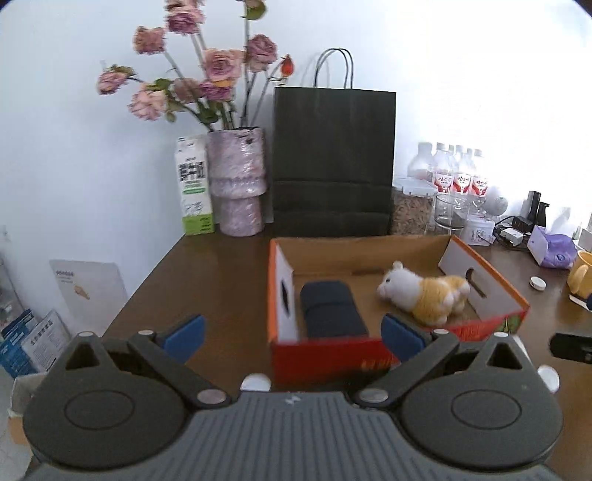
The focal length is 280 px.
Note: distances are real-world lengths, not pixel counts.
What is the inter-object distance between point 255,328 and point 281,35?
0.628m

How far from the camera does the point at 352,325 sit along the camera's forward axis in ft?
1.035

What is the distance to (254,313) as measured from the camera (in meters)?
0.390

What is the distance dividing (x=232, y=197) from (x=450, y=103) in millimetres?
595

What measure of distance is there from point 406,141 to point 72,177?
40.46 inches

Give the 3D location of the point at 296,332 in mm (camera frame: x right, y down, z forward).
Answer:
(4, 105, 333)

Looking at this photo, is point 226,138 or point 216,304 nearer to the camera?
point 216,304

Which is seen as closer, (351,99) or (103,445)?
(103,445)

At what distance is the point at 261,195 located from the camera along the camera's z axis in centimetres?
62.2

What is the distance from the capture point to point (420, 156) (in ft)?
2.053

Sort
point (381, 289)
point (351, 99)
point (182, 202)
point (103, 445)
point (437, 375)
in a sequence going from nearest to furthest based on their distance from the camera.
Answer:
point (103, 445)
point (437, 375)
point (381, 289)
point (351, 99)
point (182, 202)

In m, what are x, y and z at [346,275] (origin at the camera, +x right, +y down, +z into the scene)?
(0.091, 0.048, 0.467)

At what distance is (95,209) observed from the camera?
2.408 ft

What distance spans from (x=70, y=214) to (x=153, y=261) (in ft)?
1.273

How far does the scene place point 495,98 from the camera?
527mm

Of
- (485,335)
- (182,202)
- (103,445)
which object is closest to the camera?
(103,445)

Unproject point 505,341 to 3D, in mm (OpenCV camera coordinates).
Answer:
(75, 33, 72)

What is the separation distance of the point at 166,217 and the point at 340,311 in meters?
0.605

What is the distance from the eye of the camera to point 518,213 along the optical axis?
0.667 m

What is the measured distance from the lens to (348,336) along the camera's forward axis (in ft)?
0.981

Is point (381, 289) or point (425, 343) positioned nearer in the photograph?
point (425, 343)

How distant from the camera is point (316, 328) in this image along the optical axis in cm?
31.8

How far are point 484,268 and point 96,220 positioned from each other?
41.09 inches
